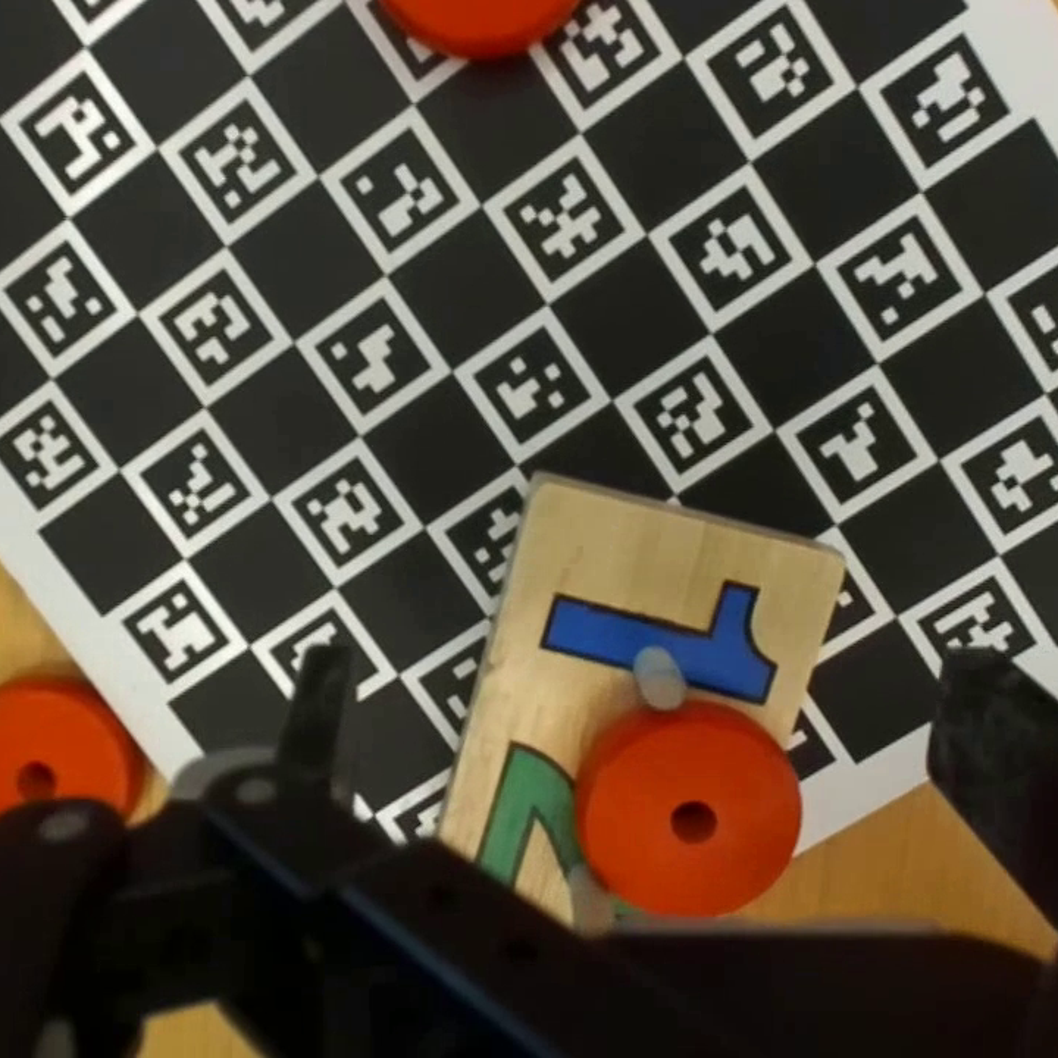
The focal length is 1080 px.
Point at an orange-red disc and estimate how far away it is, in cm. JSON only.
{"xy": [686, 791], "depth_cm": 17.4}
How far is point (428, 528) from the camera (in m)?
0.19
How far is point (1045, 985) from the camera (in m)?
0.08
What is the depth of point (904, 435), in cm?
18.3
